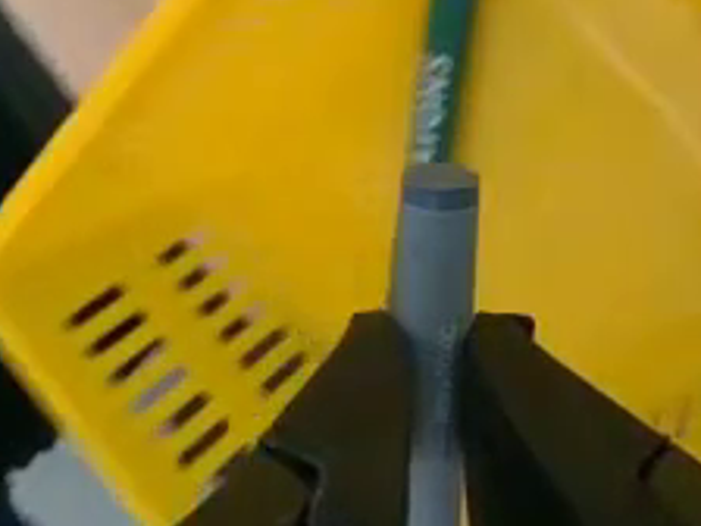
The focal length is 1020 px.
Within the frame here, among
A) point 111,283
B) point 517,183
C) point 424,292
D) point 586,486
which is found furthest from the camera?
point 111,283

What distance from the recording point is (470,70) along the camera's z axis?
0.599ft

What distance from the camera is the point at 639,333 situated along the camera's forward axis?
188mm

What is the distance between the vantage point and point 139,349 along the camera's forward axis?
0.209 m

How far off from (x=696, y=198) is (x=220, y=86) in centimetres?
8.4

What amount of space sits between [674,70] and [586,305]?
0.048 meters

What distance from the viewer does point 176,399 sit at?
0.685 feet

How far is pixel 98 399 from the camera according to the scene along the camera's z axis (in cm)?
20.0

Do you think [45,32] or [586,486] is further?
[45,32]

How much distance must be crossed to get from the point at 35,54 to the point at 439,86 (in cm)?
11.1

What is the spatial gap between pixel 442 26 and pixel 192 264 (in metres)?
0.081

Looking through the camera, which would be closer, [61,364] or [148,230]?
[61,364]

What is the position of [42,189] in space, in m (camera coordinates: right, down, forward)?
(-0.052, -0.013, 0.171)

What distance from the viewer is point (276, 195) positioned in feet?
0.717

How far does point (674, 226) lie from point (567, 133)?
2.4 cm

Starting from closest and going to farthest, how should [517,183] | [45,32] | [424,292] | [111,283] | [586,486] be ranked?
[586,486]
[424,292]
[517,183]
[111,283]
[45,32]

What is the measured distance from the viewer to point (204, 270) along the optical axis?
0.225 meters

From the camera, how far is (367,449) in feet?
0.246

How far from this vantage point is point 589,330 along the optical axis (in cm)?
19.3

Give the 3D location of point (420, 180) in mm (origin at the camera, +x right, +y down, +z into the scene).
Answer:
(7, -9, 103)

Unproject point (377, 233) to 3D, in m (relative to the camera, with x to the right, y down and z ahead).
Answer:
(0.005, -0.006, 0.210)

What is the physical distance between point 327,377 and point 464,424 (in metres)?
0.018

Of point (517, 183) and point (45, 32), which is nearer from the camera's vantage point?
point (517, 183)
